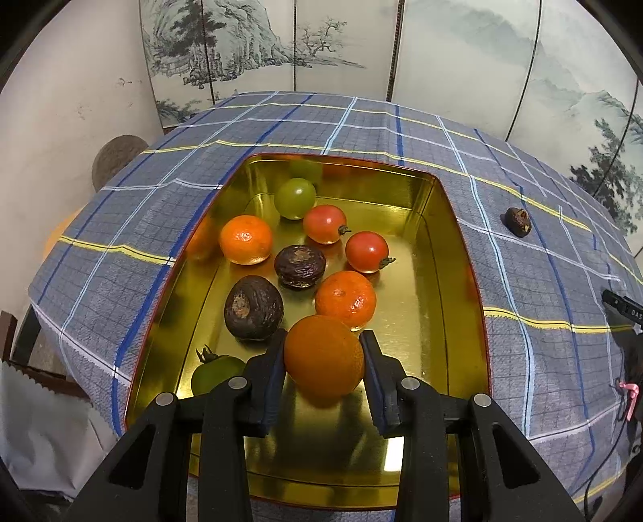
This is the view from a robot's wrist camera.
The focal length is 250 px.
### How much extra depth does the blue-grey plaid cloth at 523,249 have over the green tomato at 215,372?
around 106 mm

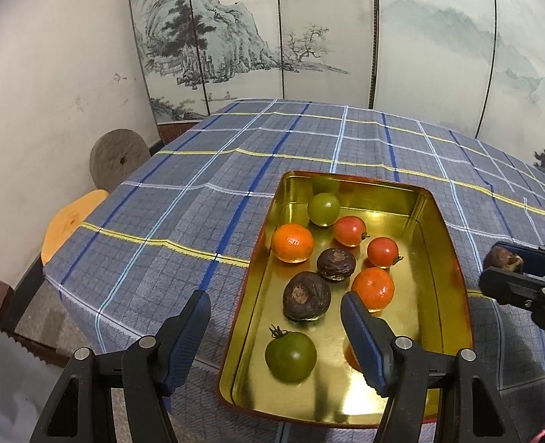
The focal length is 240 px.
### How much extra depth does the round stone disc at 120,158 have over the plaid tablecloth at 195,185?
around 934 mm

